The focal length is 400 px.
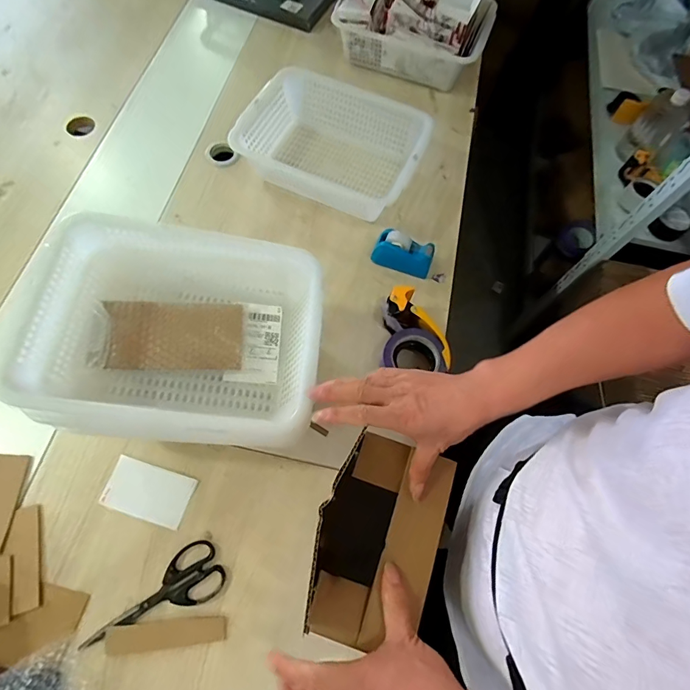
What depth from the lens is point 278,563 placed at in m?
0.60

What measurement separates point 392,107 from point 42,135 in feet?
2.63

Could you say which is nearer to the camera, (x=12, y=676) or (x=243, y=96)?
(x=12, y=676)

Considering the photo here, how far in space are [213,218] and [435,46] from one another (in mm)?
644

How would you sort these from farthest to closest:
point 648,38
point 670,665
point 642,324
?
1. point 648,38
2. point 642,324
3. point 670,665

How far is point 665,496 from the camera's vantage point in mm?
217

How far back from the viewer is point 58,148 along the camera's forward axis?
913mm

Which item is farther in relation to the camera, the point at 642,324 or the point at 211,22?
the point at 211,22

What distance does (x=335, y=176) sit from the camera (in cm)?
87.4

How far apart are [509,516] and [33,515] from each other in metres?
0.67

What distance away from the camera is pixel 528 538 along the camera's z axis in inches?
12.42

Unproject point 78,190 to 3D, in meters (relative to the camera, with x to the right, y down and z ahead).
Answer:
(-0.575, -0.334, 0.872)

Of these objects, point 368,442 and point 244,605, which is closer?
point 368,442

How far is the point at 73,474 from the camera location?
2.081 ft

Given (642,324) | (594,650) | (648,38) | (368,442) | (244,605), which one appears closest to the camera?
(594,650)

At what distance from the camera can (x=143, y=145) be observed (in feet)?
3.17

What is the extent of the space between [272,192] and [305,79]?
0.865 feet

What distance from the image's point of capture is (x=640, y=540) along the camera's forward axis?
23.4cm

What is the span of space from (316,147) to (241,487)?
2.434 ft

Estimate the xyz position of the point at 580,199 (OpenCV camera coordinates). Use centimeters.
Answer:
(93.0, -57.5, 159.5)

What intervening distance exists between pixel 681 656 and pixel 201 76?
1.32m

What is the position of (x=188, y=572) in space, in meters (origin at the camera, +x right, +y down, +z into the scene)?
(-0.226, 0.330, 0.587)

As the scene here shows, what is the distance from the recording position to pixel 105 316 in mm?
560
